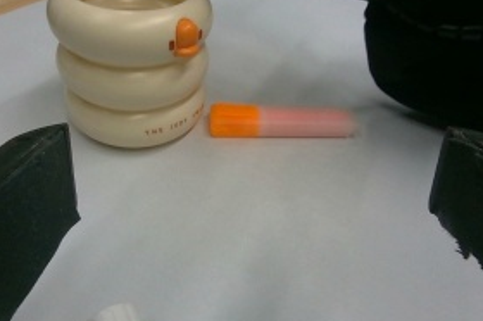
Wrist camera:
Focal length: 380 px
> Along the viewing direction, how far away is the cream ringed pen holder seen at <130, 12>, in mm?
Roughly 205 millimetres.
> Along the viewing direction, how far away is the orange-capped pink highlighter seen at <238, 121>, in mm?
Roughly 277 millimetres.
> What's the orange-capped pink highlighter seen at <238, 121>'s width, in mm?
It's about 23 millimetres across.
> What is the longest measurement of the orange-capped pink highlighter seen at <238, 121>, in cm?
It measures roughly 11.5 centimetres.
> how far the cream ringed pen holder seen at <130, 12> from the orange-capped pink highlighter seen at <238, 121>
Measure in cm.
Around 11.3 centimetres.
